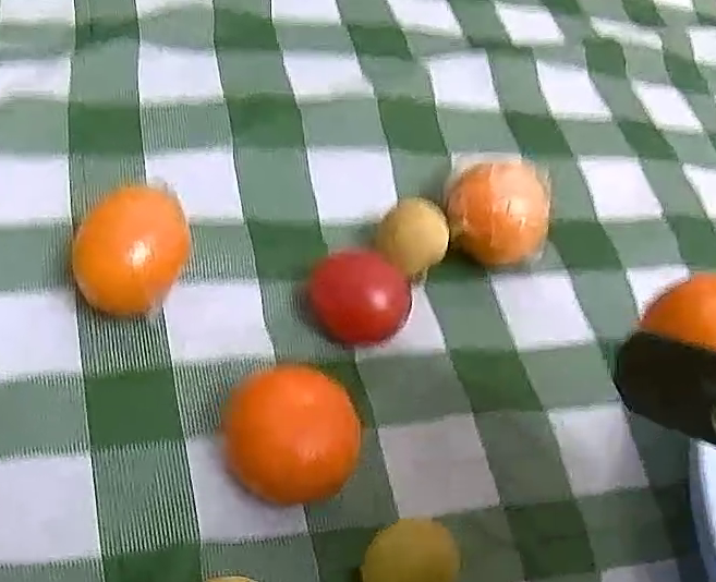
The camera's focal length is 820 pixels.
**Question:** What's the range from the camera to the spot at (610, 61) in metres? Just the number.
**Answer:** 0.409

**Question:** Estimate the distance between the camera and the spot at (347, 52). In metres, please. Just the number.
**Answer:** 0.356

**Question:** Which of the spot at (441, 373) and the spot at (511, 12) is at the front, depth-wise?
**Answer:** spot at (441, 373)

